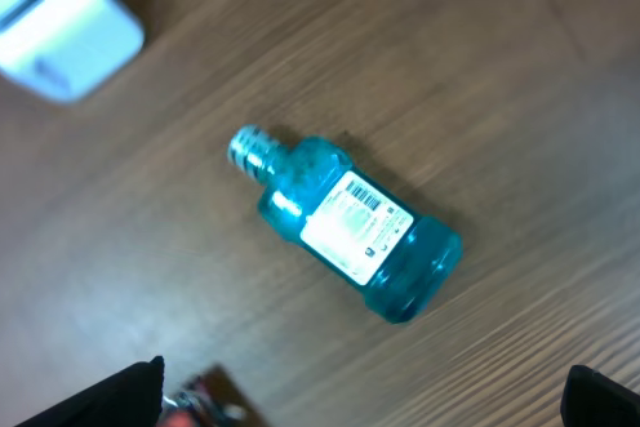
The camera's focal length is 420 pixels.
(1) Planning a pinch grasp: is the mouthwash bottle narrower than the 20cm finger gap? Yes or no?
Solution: Yes.
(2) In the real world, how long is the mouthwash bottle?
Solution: 17.6cm.
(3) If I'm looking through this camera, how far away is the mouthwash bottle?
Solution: 27.8cm.
